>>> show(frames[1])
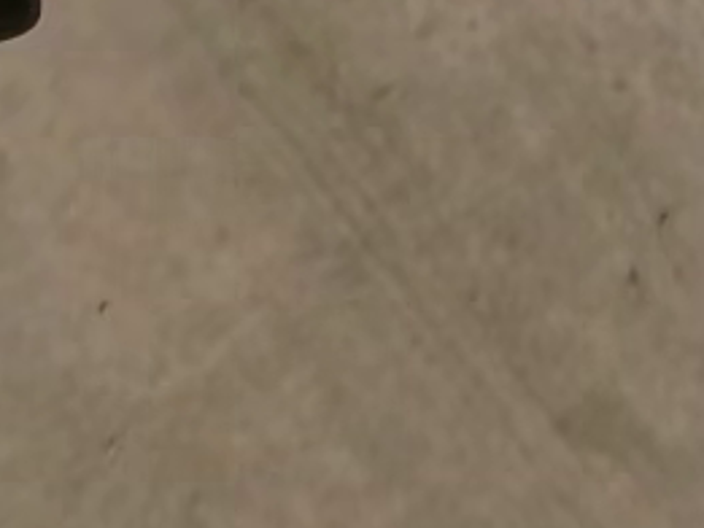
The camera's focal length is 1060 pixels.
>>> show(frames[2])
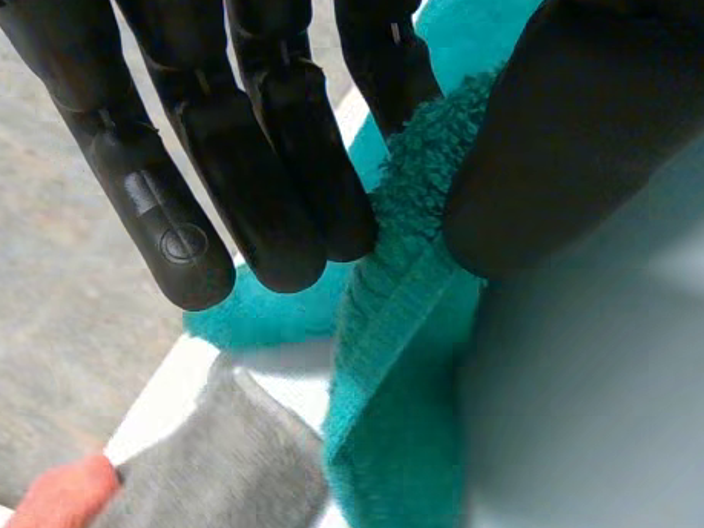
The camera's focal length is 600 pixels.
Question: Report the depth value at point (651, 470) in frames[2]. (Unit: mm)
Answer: 127

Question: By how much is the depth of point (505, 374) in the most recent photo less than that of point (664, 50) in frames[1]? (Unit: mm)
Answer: 421

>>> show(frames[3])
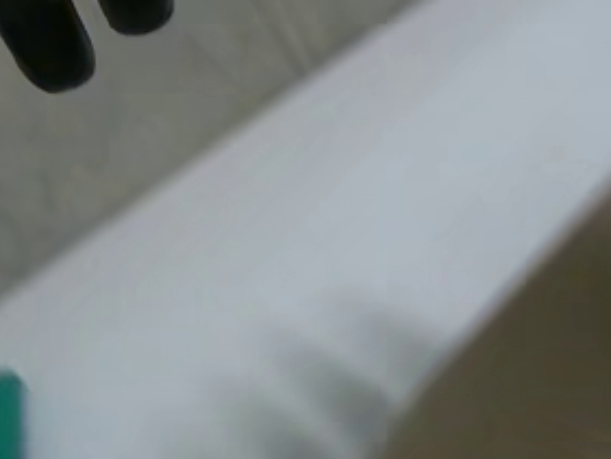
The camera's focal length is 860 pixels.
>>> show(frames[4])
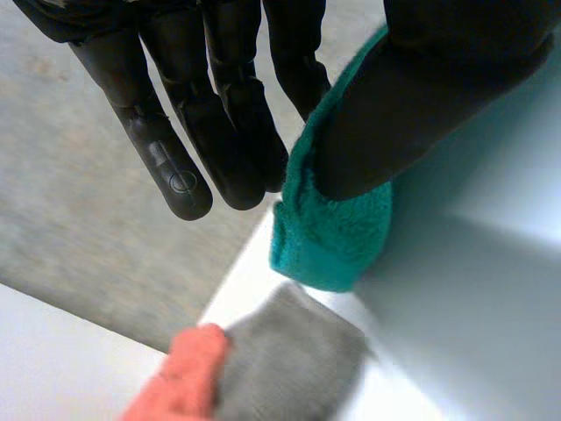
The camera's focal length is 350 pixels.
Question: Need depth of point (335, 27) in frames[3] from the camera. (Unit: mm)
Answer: 628

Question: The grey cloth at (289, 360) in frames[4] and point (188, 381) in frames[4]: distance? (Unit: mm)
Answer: 87

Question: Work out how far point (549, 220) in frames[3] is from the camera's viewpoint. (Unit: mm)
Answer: 282

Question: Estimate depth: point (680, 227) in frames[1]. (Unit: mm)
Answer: 592

